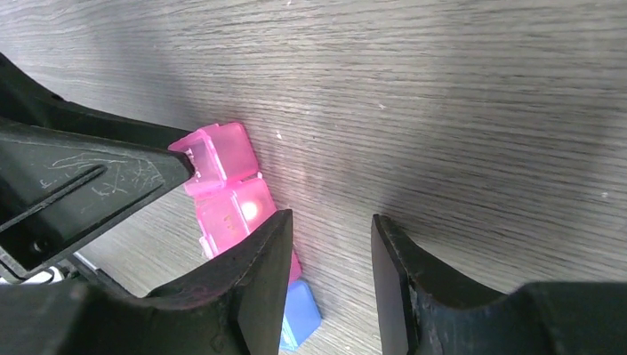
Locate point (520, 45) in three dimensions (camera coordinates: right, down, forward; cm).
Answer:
(5.4, -3.5, 9.7)

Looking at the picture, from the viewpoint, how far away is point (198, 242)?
26.6 centimetres

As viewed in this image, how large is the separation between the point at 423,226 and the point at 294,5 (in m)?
0.09

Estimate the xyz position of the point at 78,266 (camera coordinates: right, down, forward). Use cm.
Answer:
(-30.1, 11.4, 51.0)

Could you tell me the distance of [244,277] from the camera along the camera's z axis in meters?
0.08

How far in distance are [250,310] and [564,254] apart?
3.57 inches

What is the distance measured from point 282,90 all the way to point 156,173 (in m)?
0.07

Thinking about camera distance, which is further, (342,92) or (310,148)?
(310,148)

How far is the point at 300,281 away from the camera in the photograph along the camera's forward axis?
19.6cm

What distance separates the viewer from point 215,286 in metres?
0.08

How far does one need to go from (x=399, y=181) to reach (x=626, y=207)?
67 mm

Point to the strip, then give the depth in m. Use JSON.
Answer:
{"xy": [224, 196], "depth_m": 0.184}

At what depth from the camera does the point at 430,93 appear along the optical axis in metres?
0.12

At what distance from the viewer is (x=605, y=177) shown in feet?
0.31

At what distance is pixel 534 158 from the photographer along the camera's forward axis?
104mm

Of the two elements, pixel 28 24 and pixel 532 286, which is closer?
pixel 532 286

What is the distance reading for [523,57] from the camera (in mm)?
98

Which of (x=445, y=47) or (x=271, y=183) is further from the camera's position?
(x=271, y=183)
